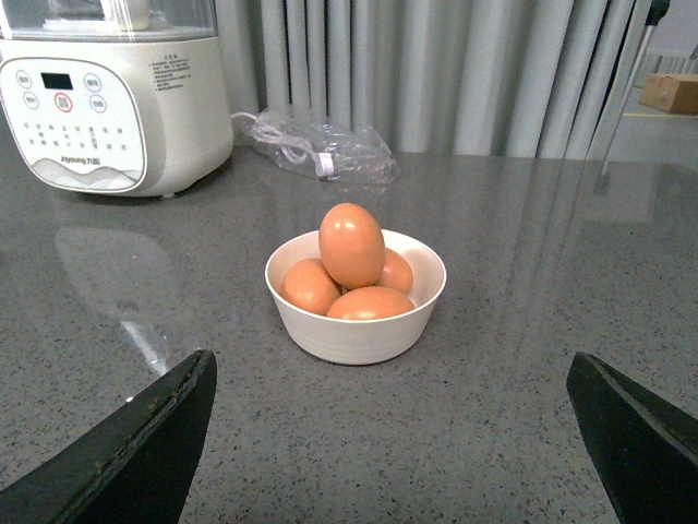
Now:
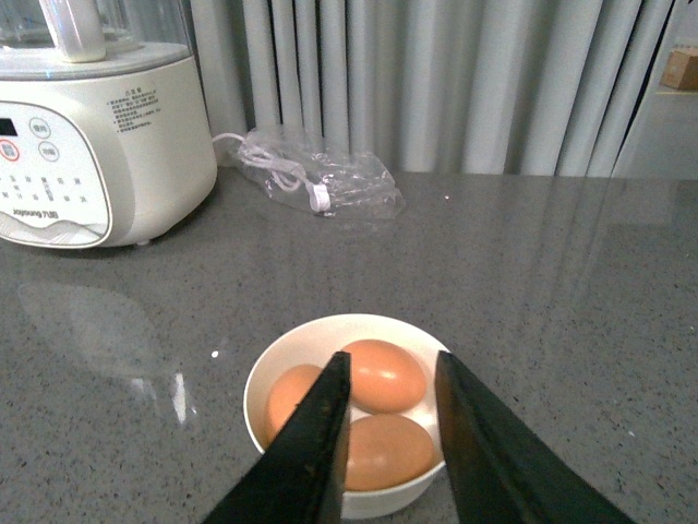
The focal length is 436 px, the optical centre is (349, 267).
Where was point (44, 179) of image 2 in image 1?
[91, 129]
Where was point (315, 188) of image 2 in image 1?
[320, 155]
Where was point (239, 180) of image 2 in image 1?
[251, 155]
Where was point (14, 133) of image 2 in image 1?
[70, 87]
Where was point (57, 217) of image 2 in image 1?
[99, 164]
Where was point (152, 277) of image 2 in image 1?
[178, 219]
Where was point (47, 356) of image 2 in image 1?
[93, 267]
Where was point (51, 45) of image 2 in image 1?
[103, 18]
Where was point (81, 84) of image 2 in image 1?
[129, 47]
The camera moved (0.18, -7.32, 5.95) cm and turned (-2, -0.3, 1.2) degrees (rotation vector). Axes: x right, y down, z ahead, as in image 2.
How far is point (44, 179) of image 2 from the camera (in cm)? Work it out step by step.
Same point in image 1: (91, 129)
Lens distortion: small
Without the rotation = (91, 129) rotated by (2, 0.3, -1.2) degrees = (88, 118)
Shift in y = 118 - 179 = -61 px
Pixels from centre = 118 - 267 = -149 px
Depth = (focal length · move down - pixels from centre · move ahead) / shift = (436 · (-7.32) - (-149) · 5.95) / (-61) = (-3191.52 - (-886.55)) / (-61) = -2304.97 / (-61) = 37.8 cm
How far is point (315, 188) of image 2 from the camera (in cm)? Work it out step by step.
Same point in image 1: (320, 155)
Lens distortion: small
Without the rotation = (320, 155) rotated by (2, 0.3, -1.2) degrees = (320, 139)
Shift in y = 139 - 188 = -49 px
Pixels from centre = 139 - 267 = -128 px
Depth = (focal length · move down - pixels from centre · move ahead) / shift = (436 · (-7.32) - (-128) · 5.95) / (-49) = (-3191.52 - (-761.6)) / (-49) = -2429.92 / (-49) = 49.6 cm
